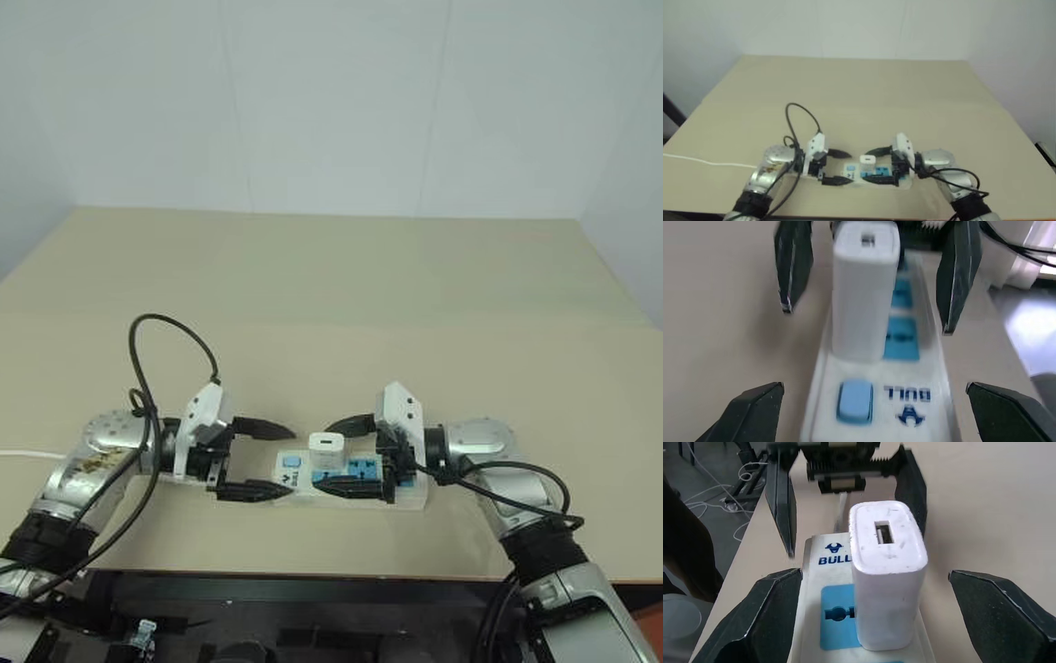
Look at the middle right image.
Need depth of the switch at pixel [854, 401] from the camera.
Depth: 9.9 cm.

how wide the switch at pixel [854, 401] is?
Roughly 1.2 cm.

